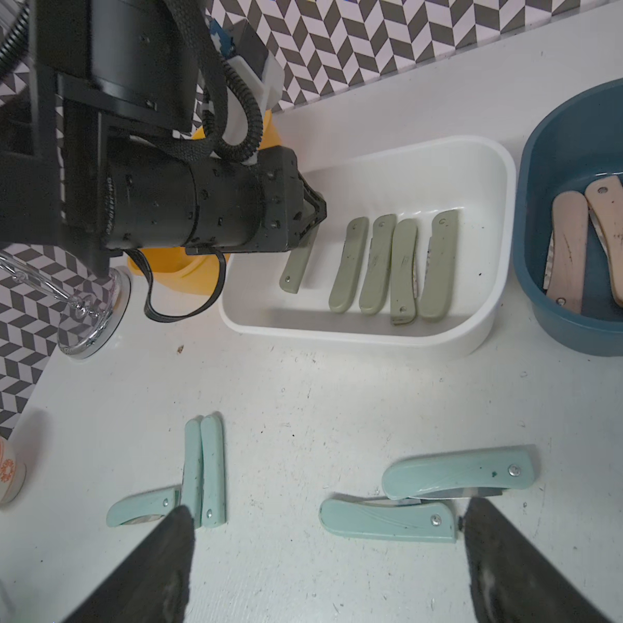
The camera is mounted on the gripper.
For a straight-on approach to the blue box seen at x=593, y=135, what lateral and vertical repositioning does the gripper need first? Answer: 19.8 cm right and 8.8 cm up
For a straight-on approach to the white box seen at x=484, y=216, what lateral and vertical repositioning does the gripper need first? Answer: 15.3 cm right and 2.9 cm up
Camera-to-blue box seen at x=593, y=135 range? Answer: 24.3 cm
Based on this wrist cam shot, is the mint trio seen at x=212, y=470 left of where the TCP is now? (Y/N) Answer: Y
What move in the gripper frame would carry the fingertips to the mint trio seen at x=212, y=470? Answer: 8.6 cm left, 16.8 cm down and 16.6 cm forward
